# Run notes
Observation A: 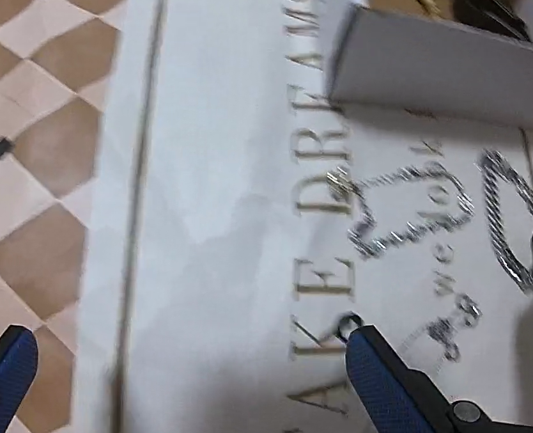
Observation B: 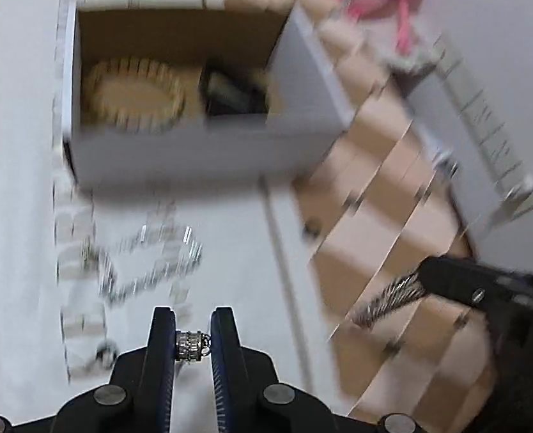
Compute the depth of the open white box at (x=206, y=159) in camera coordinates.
25.2 cm, roughly.
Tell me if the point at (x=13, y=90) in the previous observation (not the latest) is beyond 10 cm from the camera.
yes
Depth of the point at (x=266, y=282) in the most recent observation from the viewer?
About 27.0 cm.
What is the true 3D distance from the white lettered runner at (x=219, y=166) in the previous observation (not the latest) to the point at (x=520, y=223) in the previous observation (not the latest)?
They're about 17.1 cm apart.
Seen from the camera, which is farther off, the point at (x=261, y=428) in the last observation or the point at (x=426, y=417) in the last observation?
I'd go with the point at (x=426, y=417) in the last observation.
